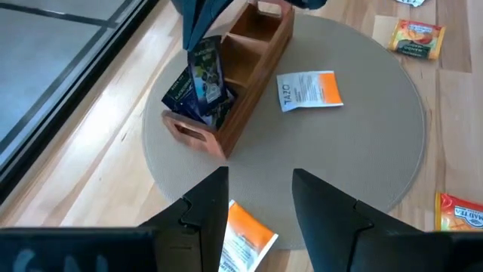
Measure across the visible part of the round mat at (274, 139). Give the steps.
Physical size ≈ 36.2 cm
Endpoints: (155, 179), (417, 92)
Size in the image = √((417 - 155)² + (179 - 92)²) = 276 px
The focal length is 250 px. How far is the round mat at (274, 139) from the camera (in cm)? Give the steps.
Depth = focal length · physical size / size in the image = 250 · 36.2 / 276 = 32.8 cm
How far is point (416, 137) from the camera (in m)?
0.294
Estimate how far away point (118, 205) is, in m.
0.298
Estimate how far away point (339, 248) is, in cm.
6.8
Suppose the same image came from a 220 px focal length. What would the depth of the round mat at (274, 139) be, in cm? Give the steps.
Depth = focal length · physical size / size in the image = 220 · 36.2 / 276 = 28.9 cm
